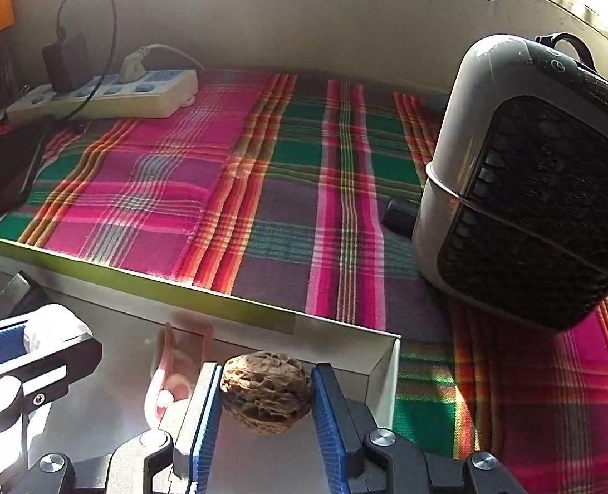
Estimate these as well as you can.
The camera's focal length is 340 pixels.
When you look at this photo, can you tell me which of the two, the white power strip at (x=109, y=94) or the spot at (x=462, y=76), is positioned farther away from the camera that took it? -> The white power strip at (x=109, y=94).
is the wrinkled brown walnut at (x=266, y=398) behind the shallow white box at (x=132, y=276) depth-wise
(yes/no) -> No.
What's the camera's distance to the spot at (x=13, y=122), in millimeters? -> Around 296mm.
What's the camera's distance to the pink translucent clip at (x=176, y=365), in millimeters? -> Around 118mm.
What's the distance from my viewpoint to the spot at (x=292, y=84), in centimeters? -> Around 35.9cm.
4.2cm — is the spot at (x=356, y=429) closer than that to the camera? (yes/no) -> No.
